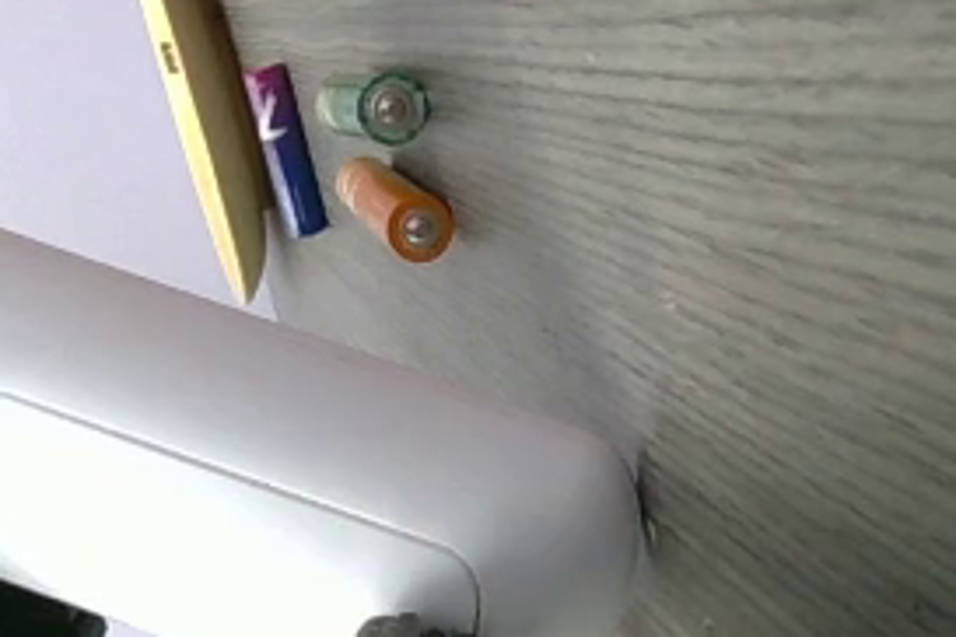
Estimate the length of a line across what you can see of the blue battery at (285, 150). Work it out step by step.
Real size ≈ 4.1 cm
Endpoints: (263, 66), (308, 232)
Apparent size = √((308 − 263)² + (232 − 66)²) = 172 px
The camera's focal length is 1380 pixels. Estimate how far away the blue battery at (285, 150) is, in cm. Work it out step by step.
Distance from the camera = focal length × real size / apparent size = 1380 × 4.1 / 172 = 32.9 cm
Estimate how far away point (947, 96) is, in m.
0.074
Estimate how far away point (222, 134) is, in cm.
44.7
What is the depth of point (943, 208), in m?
0.077
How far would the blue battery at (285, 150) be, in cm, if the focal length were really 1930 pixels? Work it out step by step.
Distance from the camera = focal length × real size / apparent size = 1930 × 4.1 / 172 = 46.0 cm
